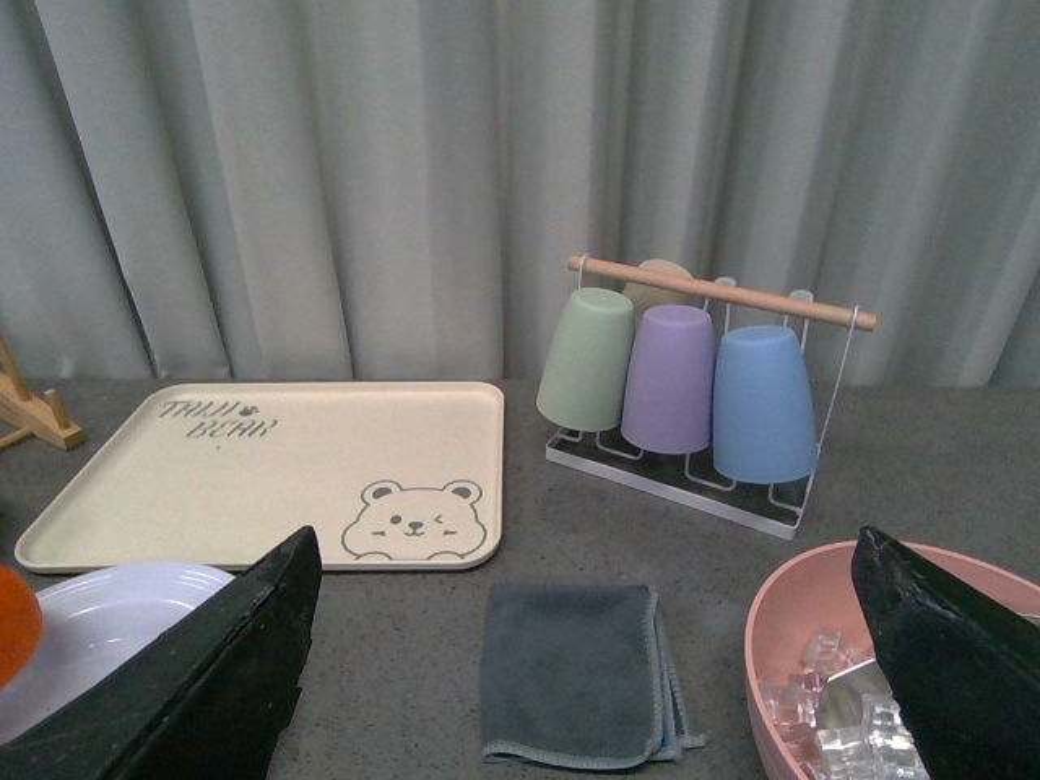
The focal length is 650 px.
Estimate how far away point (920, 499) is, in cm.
56.5
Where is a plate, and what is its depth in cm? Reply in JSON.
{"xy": [106, 613], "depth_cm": 42.9}
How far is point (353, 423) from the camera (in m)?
0.665
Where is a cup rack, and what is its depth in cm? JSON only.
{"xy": [688, 480], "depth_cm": 56.9}
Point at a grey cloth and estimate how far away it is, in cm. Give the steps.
Pixel: (579, 683)
Opposite edges: (481, 675), (676, 679)
Size in pixels = √((676 − 481)² + (679 − 675)²) = 195 px
Physical size ≈ 12.1 cm
Distance from the camera = focal length × physical size / size in pixels = 650 × 12.1 / 195 = 40.3 cm
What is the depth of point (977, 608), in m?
0.079
